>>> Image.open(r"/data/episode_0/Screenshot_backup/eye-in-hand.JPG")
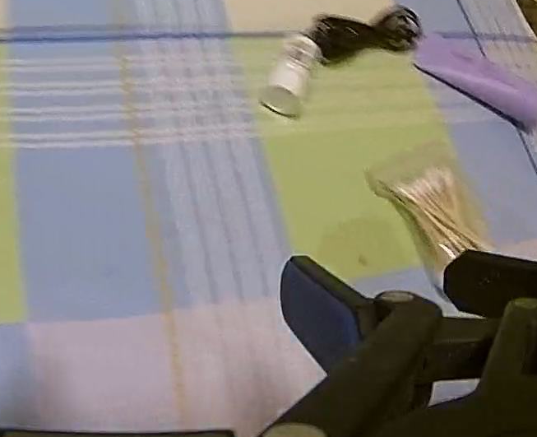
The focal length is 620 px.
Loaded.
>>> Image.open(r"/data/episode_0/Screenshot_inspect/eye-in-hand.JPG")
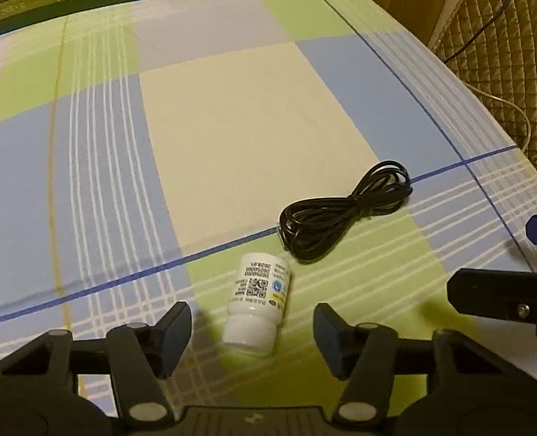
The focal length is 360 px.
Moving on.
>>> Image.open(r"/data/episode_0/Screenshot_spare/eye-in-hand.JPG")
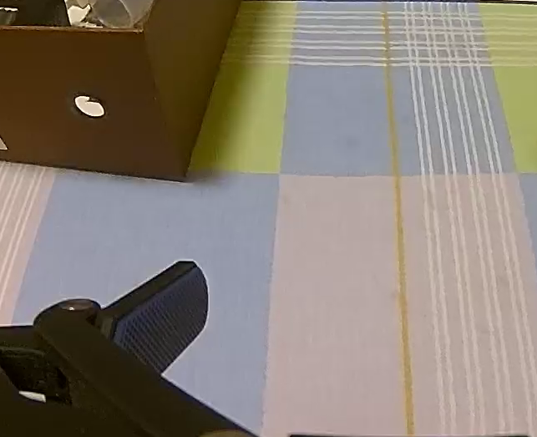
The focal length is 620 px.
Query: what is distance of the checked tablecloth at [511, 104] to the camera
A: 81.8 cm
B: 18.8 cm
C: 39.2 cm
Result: C
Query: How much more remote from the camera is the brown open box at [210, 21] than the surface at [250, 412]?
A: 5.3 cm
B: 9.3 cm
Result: B
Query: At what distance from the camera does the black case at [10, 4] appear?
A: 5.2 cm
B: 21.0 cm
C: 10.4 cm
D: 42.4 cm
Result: D
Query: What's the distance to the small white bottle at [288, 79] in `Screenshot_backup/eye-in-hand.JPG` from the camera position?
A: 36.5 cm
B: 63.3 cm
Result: A
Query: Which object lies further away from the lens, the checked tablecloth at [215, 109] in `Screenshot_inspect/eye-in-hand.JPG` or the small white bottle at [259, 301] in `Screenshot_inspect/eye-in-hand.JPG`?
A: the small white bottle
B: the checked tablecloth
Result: B
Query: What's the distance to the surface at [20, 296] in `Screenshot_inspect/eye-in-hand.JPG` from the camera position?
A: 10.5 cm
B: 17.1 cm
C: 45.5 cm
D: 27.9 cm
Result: B
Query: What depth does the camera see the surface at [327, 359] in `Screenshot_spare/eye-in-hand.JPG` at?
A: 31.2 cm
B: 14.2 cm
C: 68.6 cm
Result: A
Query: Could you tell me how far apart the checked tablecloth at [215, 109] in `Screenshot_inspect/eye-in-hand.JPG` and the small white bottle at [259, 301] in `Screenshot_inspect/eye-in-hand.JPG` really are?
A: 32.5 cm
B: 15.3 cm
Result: B
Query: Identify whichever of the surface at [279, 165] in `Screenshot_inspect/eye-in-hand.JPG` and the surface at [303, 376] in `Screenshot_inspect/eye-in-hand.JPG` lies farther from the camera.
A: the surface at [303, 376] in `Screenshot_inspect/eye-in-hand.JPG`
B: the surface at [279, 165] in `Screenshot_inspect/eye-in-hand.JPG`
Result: B
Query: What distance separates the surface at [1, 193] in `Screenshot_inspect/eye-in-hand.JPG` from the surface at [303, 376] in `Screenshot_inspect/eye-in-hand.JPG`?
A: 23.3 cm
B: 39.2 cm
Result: A
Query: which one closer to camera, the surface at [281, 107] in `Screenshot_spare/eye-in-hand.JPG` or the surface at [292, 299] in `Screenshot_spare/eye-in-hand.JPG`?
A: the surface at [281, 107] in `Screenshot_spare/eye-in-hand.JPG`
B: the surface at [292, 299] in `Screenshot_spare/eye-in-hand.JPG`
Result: B
